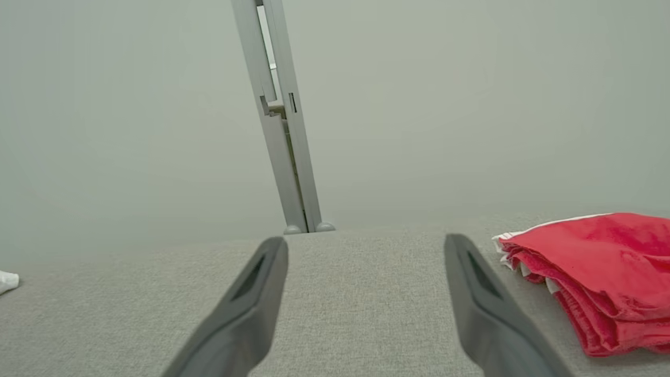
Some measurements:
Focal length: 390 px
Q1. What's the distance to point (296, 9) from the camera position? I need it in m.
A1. Roughly 0.668 m.

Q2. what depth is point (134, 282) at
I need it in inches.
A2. Roughly 16.9 in.

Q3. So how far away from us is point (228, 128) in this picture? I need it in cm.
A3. Roughly 75.7 cm.

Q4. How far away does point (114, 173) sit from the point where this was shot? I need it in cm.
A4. Roughly 82.1 cm.

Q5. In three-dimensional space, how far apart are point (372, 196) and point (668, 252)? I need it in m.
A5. Roughly 0.513 m.

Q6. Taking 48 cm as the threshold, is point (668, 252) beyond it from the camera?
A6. No.

